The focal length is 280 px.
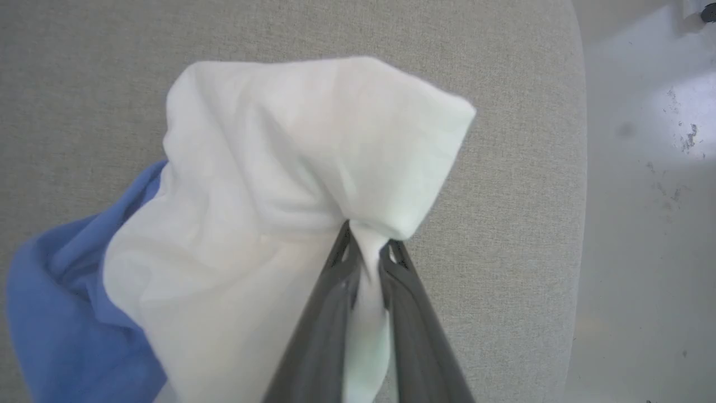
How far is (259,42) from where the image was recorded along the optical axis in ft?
0.553

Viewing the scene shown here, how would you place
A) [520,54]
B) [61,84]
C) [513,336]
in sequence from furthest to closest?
[520,54], [513,336], [61,84]

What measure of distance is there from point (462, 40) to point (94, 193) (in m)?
0.257

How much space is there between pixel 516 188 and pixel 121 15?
0.926ft

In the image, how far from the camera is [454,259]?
0.184 metres

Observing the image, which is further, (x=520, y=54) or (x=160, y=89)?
(x=520, y=54)

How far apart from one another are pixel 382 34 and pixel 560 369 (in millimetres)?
276

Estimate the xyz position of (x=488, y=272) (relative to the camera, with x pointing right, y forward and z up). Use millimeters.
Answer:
(90, 188, -50)

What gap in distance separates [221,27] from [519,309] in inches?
10.64

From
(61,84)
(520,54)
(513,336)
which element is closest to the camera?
(61,84)

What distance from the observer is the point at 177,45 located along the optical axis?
159 millimetres

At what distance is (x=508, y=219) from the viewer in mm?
197

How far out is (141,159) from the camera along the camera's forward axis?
0.492ft

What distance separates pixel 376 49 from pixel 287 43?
0.059 metres

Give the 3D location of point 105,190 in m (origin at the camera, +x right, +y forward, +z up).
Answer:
(-0.138, 0.146, 0.006)

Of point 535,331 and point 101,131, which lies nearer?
point 101,131

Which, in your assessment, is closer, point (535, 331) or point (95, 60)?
point (95, 60)

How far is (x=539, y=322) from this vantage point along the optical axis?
7.59 inches

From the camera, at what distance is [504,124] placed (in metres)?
0.205

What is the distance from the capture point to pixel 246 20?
0.169 m

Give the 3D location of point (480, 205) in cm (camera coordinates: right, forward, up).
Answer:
(8.7, 19.4, -0.4)

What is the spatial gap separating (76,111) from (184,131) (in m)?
0.080

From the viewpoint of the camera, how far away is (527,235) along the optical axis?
0.653ft
